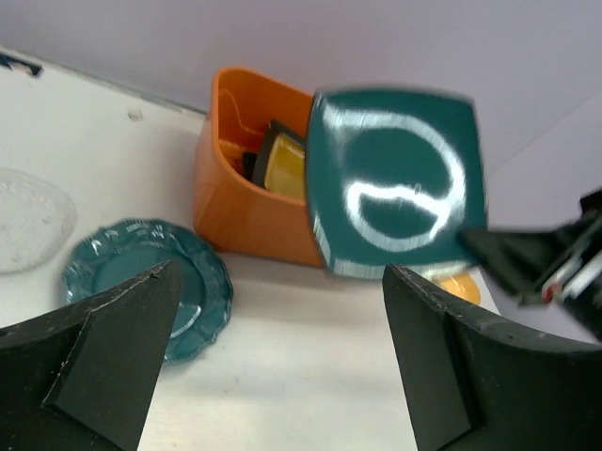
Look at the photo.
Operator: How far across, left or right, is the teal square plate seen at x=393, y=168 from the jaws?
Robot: right: 9.8 centimeters
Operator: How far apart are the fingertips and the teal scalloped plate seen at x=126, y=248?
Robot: 39.7 centimeters
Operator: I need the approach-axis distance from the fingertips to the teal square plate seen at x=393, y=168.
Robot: 18.4 centimeters
